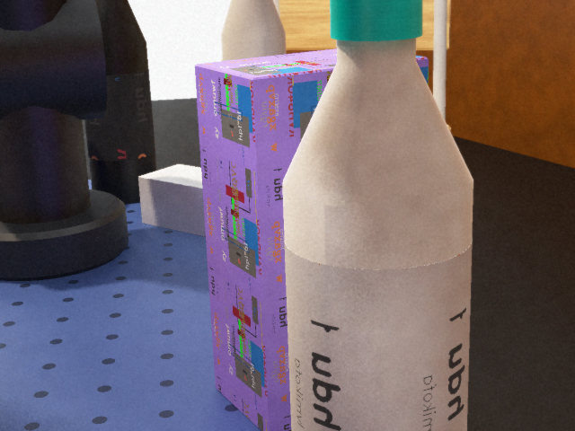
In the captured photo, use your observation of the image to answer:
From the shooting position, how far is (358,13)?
0.281 m

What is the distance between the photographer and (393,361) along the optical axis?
0.967ft

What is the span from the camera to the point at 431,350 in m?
0.298

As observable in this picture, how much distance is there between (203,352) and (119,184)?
12.65 inches

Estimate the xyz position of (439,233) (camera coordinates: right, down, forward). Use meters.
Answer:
(0.048, 0.006, 0.287)

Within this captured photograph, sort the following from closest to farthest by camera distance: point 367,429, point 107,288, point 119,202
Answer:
point 367,429 < point 107,288 < point 119,202

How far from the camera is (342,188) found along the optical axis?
0.283 m

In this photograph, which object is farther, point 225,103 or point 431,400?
point 225,103

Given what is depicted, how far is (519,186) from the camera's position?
320.5cm

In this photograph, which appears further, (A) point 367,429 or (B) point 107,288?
(B) point 107,288

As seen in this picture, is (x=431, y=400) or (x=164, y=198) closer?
(x=431, y=400)

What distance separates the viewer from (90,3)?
61.8cm

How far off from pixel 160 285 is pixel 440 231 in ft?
1.162

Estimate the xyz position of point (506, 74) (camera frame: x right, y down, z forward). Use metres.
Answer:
(0.885, -0.569, 3.657)

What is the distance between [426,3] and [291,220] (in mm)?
1763

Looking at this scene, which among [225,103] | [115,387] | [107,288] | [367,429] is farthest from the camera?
[107,288]

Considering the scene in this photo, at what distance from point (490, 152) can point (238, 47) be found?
3024 mm

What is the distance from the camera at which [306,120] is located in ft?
1.276

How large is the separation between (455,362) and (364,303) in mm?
43

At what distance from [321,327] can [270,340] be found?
11.1 centimetres

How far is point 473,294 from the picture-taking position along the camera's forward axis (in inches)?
89.62

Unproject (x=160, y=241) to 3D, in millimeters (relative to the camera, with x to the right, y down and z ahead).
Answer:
(-99, 20, 703)

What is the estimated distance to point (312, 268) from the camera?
0.971 ft
